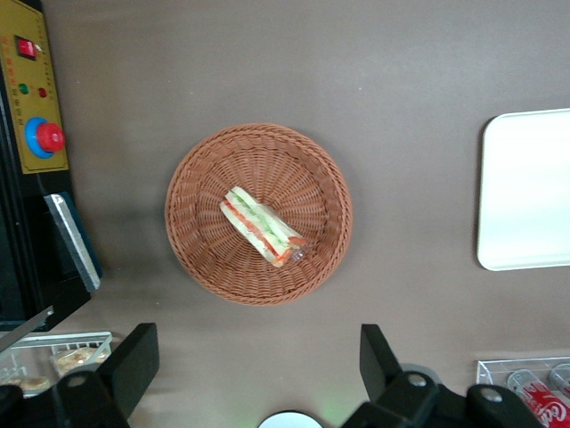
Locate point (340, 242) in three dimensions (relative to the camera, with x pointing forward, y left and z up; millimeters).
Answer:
(546, -84, -38)

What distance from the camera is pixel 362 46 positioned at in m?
0.529

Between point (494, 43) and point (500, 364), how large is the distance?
1.879 feet

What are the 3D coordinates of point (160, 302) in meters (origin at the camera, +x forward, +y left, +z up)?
(0.642, 0.236, -0.157)

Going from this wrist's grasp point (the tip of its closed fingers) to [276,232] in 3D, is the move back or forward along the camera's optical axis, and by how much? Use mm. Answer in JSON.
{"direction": "forward", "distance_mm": 328}

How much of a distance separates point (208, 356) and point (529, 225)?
629 millimetres

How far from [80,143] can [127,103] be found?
0.349 ft

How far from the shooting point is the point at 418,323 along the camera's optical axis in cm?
64.4

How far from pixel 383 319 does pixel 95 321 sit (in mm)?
545

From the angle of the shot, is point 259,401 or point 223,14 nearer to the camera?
point 223,14

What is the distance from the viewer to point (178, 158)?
1.889 feet

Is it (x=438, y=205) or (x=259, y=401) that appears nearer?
(x=438, y=205)

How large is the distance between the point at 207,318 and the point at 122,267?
180 mm

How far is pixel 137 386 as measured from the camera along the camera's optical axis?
12.8 cm

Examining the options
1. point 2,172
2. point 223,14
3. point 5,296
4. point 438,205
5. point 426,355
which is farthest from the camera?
point 426,355

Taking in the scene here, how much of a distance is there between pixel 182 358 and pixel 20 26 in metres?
0.594

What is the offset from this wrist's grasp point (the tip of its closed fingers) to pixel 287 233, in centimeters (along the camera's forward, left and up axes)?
(33.2, -1.2, 3.2)

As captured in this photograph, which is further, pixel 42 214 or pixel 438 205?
pixel 438 205

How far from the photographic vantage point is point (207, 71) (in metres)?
0.542

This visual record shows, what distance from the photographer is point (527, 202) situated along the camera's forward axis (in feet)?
1.904

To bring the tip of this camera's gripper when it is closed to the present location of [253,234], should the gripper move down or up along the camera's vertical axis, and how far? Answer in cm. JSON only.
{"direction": "up", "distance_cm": 3.0}

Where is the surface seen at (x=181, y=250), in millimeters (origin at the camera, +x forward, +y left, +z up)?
(557, 171, -51)

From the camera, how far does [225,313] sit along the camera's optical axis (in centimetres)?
64.6

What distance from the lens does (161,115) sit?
0.559 metres

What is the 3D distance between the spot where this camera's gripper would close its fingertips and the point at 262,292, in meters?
0.431

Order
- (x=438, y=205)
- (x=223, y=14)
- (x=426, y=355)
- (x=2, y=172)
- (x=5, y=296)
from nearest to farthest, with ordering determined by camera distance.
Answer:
1. (x=2, y=172)
2. (x=5, y=296)
3. (x=223, y=14)
4. (x=438, y=205)
5. (x=426, y=355)

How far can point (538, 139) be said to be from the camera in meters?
0.555
